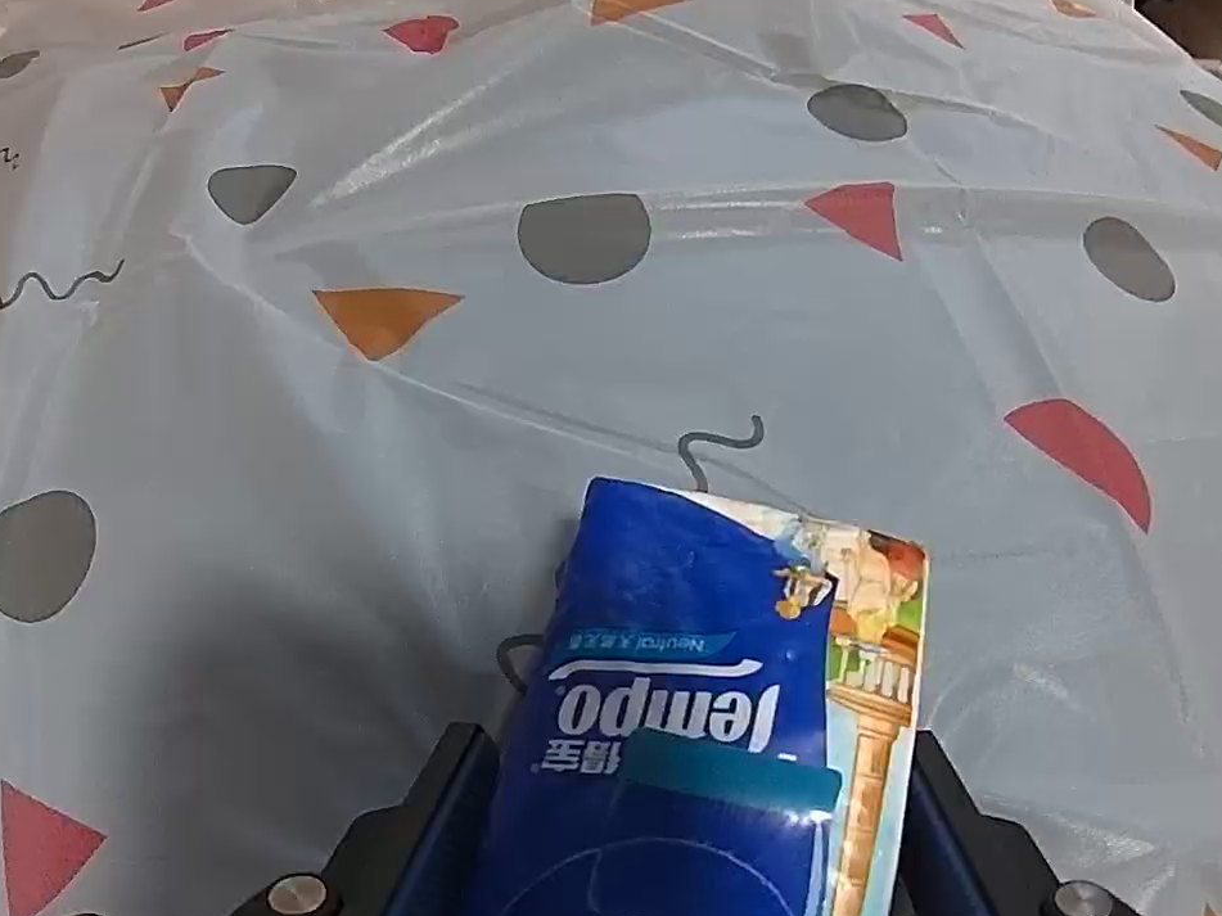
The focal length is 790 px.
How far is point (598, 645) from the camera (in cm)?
10.1
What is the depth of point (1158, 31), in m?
0.356
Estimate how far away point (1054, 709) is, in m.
0.128
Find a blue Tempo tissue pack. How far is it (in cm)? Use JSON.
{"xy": [689, 856], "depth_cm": 8.5}
